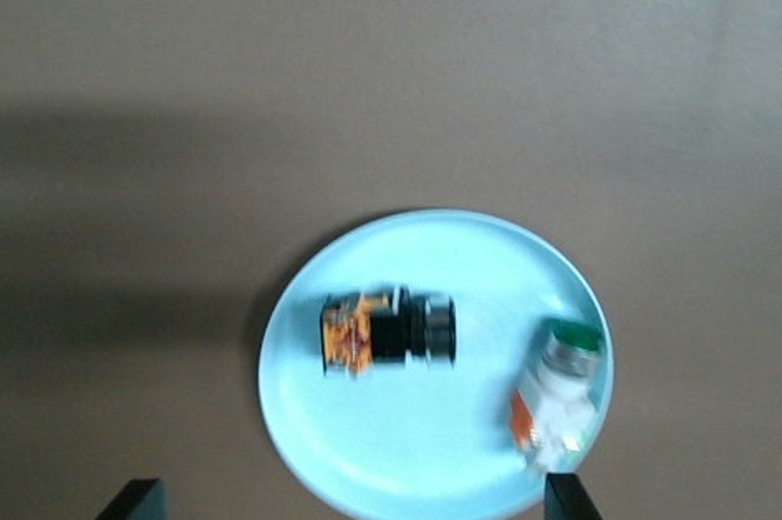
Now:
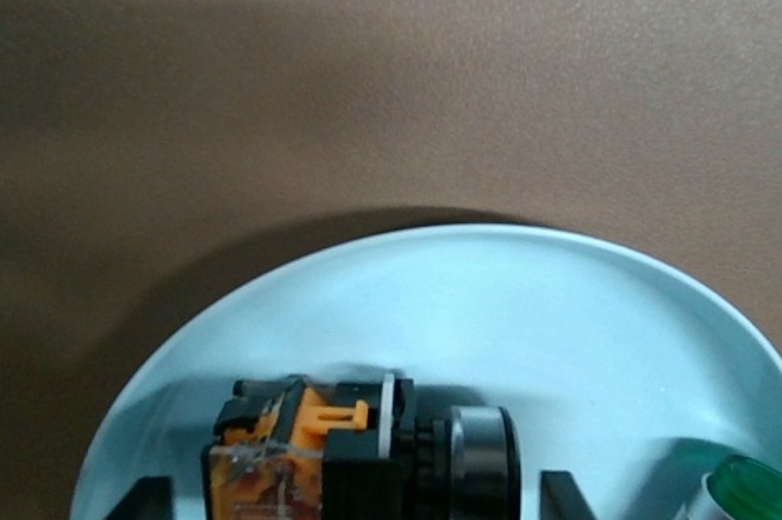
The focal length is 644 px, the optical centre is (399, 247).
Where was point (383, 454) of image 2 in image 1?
[395, 313]
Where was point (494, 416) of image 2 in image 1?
[446, 300]
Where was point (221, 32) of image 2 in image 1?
[318, 142]
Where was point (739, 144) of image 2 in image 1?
[546, 171]
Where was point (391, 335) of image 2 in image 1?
[397, 268]
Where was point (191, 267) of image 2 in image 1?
[307, 242]
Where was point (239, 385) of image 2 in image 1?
[329, 295]
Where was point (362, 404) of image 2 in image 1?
[385, 295]
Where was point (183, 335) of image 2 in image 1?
[308, 268]
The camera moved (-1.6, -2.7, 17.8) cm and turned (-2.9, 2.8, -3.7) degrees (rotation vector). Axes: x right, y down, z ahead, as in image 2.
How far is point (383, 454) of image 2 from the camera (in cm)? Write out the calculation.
Match in image 1: (395, 313)
Lens distortion: small
Without the rotation = (395, 313) rotated by (2.9, -2.8, 3.7) degrees = (360, 279)
Disparity in y = 279 - 454 = -175 px
Pixels from centre = 279 - 247 = 32 px
Depth = (focal length * move down - pixels from centre * move ahead) / disparity = (644 * (-2.7) - 32 * 17.8) / (-175) = (-1738.8 - 569.6) / (-175) = -2308.4 / (-175) = 13.2 cm
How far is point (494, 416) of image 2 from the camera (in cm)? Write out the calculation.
Match in image 1: (446, 300)
Lens distortion: small
Without the rotation = (446, 300) rotated by (2.9, -2.8, 3.7) degrees = (412, 269)
Disparity in y = 269 - 416 = -147 px
Pixels from centre = 269 - 247 = 22 px
Depth = (focal length * move down - pixels from centre * move ahead) / disparity = (644 * (-2.7) - 22 * 17.8) / (-147) = (-1738.8 - 391.6) / (-147) = -2130.4 / (-147) = 14.5 cm
